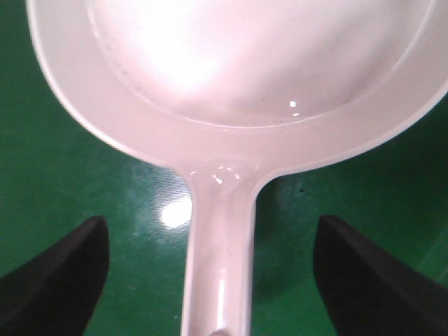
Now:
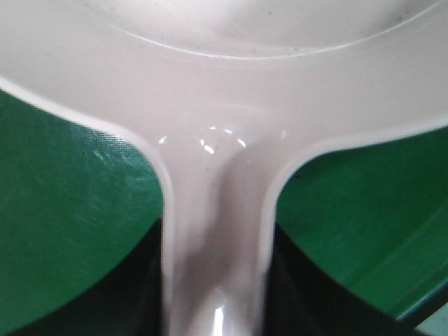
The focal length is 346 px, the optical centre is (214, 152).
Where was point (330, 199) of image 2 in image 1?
[335, 210]
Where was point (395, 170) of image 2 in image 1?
[385, 181]
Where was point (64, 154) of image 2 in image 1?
[126, 181]
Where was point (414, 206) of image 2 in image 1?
[409, 214]
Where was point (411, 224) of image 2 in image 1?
[411, 231]
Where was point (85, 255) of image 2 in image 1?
[136, 271]
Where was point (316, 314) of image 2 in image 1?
on the gripper
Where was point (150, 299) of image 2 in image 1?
on the gripper
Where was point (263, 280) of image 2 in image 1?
on the gripper
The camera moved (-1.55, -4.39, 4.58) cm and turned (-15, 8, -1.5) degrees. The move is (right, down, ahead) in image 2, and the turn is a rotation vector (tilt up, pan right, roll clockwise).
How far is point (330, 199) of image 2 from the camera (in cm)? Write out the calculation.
Same point in image 1: (335, 210)
Lens distortion: small
With the camera's turn undone = (335, 210) rotated by (15, -8, 1.5) degrees = (282, 121)
Parallax in y = 121 - 199 = -78 px
Pixels from centre = 121 - 152 = -31 px
Depth = (focal length * move down - pixels from centre * move ahead) / parallax = (346 * (-4.39) - (-31) * 4.58) / (-78) = (-1518.94 - (-141.98)) / (-78) = -1376.96 / (-78) = 17.7 cm
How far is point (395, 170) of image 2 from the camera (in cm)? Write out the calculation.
Same point in image 1: (385, 181)
Lens distortion: small
With the camera's turn undone = (385, 181) rotated by (15, -8, 1.5) degrees = (330, 94)
Parallax in y = 94 - 170 = -76 px
Pixels from centre = 94 - 152 = -58 px
Depth = (focal length * move down - pixels from centre * move ahead) / parallax = (346 * (-4.39) - (-58) * 4.58) / (-76) = (-1518.94 - (-265.64)) / (-76) = -1253.3 / (-76) = 16.5 cm
